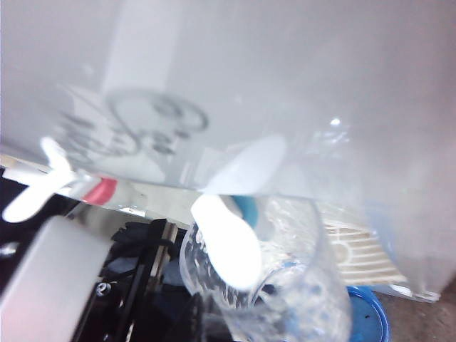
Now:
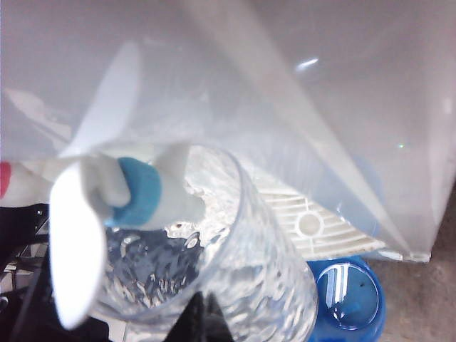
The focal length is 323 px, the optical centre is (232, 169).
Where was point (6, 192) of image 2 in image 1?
[111, 196]
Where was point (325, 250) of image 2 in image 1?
[349, 277]
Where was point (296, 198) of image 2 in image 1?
[327, 228]
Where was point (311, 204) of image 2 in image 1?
[340, 235]
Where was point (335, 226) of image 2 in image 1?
[363, 257]
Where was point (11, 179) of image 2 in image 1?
[117, 187]
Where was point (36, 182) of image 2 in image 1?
[131, 191]
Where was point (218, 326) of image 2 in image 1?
on the gripper
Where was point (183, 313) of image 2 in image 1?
on the gripper
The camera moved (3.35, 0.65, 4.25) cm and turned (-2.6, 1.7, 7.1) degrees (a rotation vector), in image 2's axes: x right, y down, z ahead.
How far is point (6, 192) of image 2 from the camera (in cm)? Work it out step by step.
Match in image 1: (111, 196)
Lens distortion: small
Corrected for the turn = (111, 196) rotated by (2.6, -1.7, -7.1) degrees = (104, 197)
Disparity in x = 104 - 6 = 98 px
Pixels from centre = 104 - 232 = -128 px
Depth = (focal length × move right - pixels from centre × move ahead) / disparity = (323 × 3.35 - (-128) × 4.25) / 98 = (1082.05 - (-544)) / 98 = 1626.05 / 98 = 16.6 cm
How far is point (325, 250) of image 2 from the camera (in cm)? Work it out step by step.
Match in image 1: (349, 277)
Lens distortion: small
Corrected for the turn = (349, 277) rotated by (2.6, -1.7, -7.1) degrees = (348, 246)
Disparity in x = 348 - 325 = 23 px
Pixels from centre = 348 - 232 = 116 px
Depth = (focal length × move right - pixels from centre × move ahead) / disparity = (323 × 3.35 - 116 × 4.25) / 23 = (1082.05 - 493) / 23 = 589.05 / 23 = 25.6 cm
